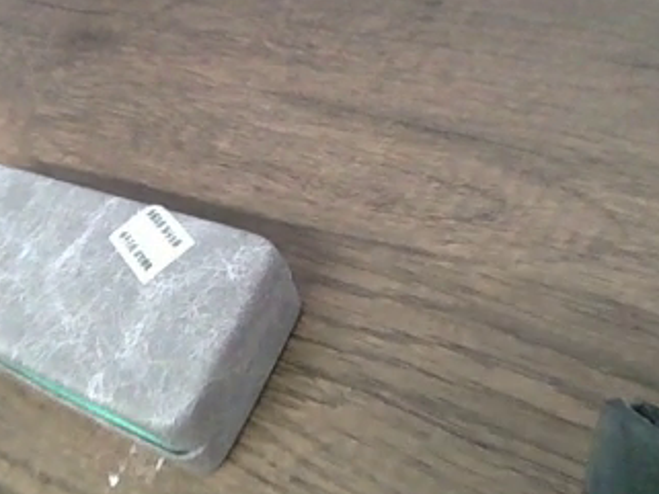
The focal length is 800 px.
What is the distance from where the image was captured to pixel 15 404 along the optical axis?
0.911ft

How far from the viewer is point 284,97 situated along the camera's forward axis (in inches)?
12.69

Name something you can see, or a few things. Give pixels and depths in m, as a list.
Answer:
- case (89, 302): 0.247 m

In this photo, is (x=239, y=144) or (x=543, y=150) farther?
(x=239, y=144)

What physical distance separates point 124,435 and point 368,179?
0.394 feet

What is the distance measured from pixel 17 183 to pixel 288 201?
102mm

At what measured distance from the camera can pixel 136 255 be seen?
0.827 ft

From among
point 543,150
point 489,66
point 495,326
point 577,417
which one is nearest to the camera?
point 577,417

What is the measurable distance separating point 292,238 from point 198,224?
42 millimetres

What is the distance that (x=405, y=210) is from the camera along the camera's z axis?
275 millimetres

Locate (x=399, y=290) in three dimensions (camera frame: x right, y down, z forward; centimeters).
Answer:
(2.1, 1.3, 26.0)

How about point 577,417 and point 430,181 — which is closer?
point 577,417

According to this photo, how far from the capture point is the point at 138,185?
319 millimetres

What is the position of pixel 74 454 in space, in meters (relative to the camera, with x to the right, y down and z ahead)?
(-0.083, 0.068, 0.260)

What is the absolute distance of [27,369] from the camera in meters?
0.243

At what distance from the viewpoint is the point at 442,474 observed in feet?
0.740

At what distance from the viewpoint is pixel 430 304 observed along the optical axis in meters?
0.254

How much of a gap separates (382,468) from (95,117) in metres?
0.208
